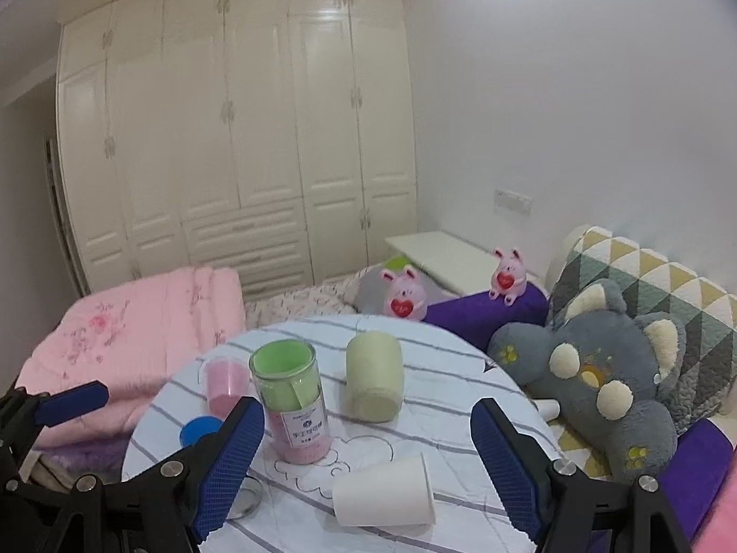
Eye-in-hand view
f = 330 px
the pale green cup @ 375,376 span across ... 2.9 in
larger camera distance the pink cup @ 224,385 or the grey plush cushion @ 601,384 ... the grey plush cushion
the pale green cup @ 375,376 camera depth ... 15.0 in
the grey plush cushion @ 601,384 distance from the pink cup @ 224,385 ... 30.6 in
